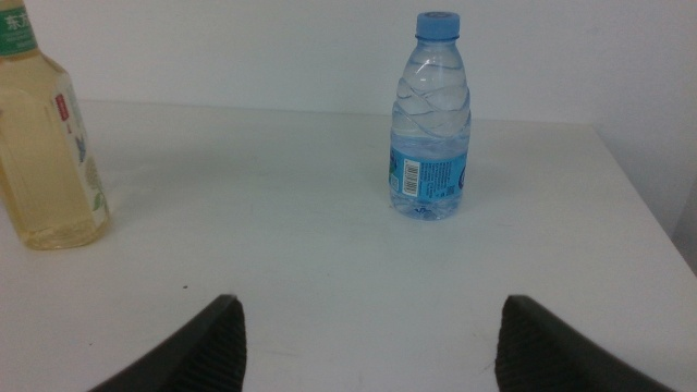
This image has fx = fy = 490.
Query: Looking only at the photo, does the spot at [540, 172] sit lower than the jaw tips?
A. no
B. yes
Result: A
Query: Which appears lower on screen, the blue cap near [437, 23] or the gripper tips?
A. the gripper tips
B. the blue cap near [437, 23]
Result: A
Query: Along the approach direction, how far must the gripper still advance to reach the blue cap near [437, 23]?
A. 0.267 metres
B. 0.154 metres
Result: A
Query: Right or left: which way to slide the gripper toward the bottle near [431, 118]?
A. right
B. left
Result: A
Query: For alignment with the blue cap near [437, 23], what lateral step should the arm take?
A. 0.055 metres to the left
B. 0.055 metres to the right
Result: B
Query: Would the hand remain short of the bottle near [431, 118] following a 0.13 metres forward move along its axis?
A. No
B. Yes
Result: B
